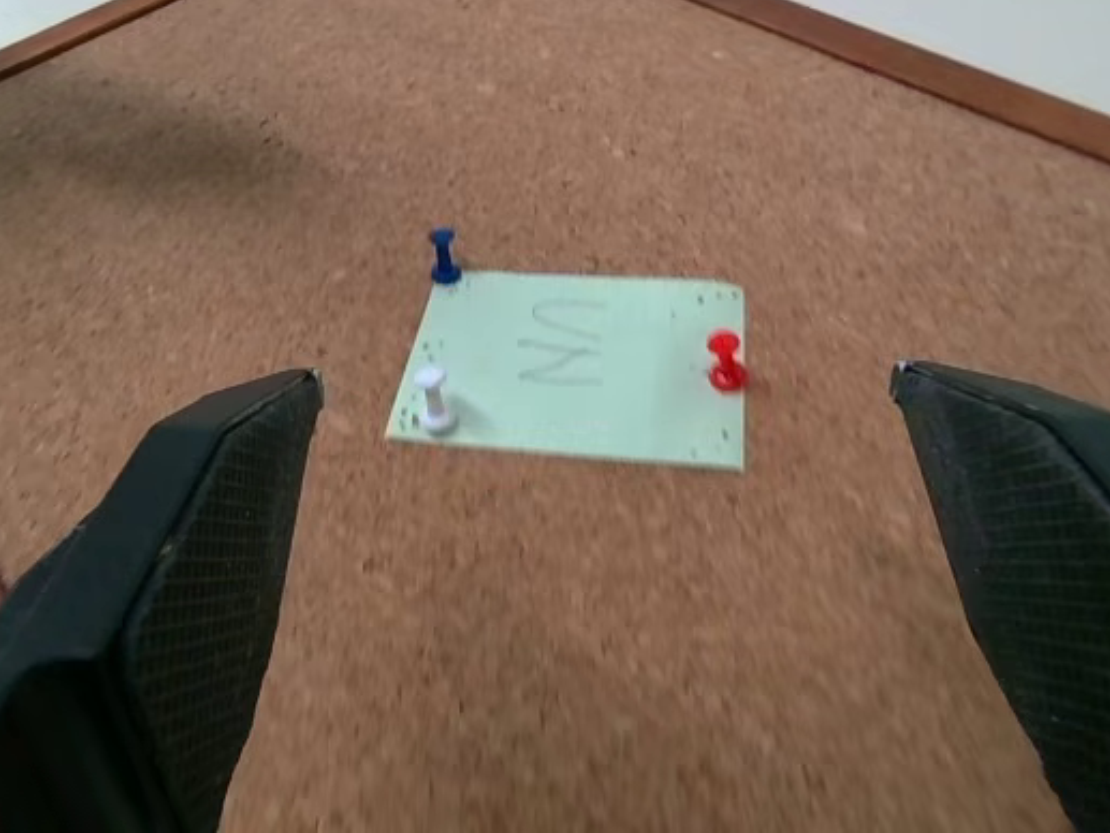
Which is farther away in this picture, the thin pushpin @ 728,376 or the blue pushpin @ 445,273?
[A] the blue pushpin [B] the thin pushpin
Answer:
[A] the blue pushpin
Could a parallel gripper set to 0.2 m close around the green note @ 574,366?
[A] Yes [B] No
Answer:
[A] Yes
